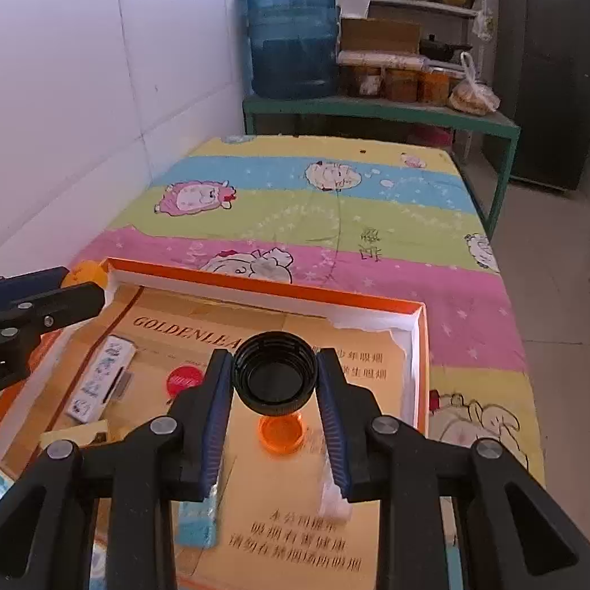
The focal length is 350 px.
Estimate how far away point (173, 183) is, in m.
0.527
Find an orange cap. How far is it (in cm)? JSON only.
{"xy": [281, 434], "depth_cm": 20.7}
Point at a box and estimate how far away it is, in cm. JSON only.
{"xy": [359, 34], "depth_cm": 84.4}
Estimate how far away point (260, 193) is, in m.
0.475
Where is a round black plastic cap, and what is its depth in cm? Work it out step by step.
Pixel: (274, 367)
Endpoints: (274, 332), (274, 416)
Apparent size = 416 − 332 = 84 px
Physical size ≈ 3.0 cm
Distance = focal length × physical size / apparent size = 350 × 3.0 / 84 = 12.5 cm
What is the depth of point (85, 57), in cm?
34.2
